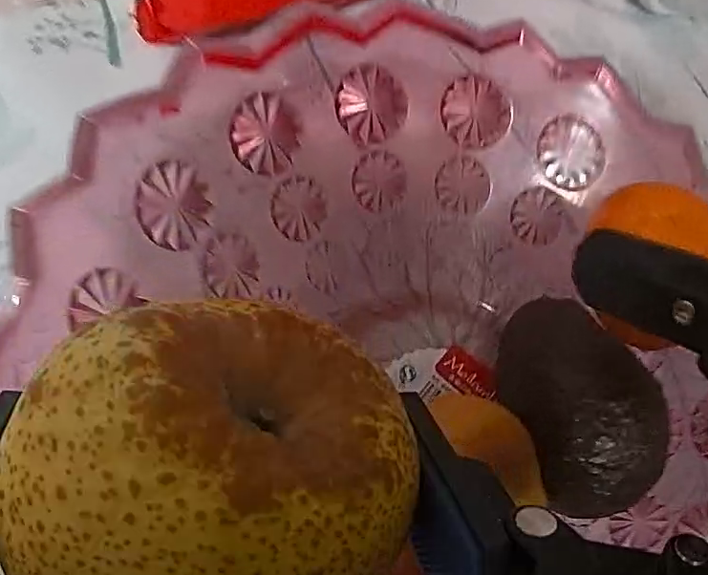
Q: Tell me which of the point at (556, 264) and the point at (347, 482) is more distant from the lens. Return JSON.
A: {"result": "point at (556, 264)"}
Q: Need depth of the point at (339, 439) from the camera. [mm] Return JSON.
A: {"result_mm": 82}
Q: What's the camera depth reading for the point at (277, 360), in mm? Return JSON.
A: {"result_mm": 87}
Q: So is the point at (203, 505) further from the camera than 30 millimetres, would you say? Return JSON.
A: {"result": true}
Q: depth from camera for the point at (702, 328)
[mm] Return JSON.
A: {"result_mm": 101}
